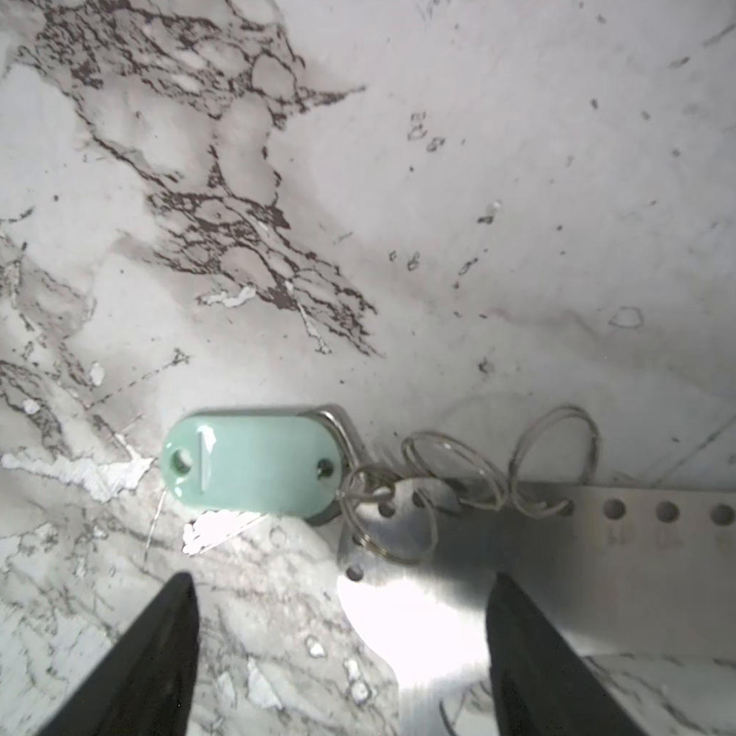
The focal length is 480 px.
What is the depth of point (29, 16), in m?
0.13
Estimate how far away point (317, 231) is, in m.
0.12
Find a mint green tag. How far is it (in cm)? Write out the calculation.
Pixel: (257, 463)
Edges: (162, 453), (343, 470)
Size in the image = sqrt((343 - 162)^2 + (470 - 453)^2) = 182 px
True size ≈ 4.8 cm
Depth = focal length * true size / size in the image = 480 * 4.8 / 182 = 12.7 cm
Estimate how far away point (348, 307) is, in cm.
11.6
